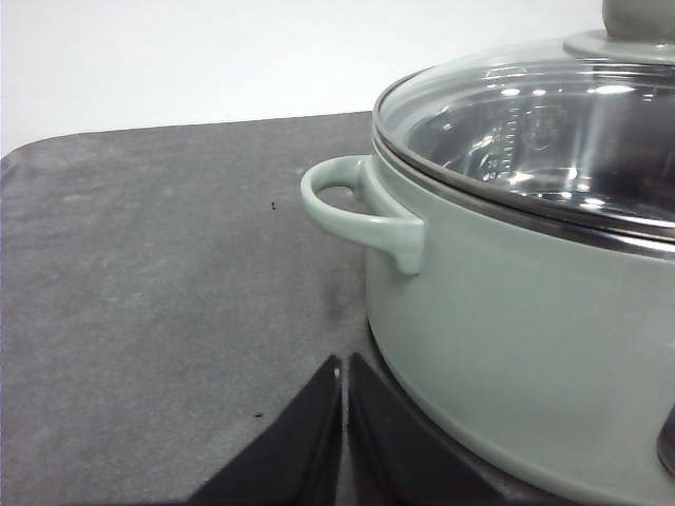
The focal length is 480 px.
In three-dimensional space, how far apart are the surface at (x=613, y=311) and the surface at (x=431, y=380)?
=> approximately 9.4 cm
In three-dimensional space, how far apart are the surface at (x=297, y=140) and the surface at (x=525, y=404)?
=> approximately 51.5 cm
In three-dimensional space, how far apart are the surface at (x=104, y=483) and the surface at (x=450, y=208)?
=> approximately 21.0 cm
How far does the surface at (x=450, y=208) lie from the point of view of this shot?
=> approximately 16.9 cm
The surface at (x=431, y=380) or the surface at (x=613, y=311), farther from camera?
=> the surface at (x=431, y=380)
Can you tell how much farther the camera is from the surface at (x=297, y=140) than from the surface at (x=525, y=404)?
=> approximately 45.3 cm
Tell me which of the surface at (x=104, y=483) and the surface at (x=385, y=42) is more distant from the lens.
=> the surface at (x=385, y=42)
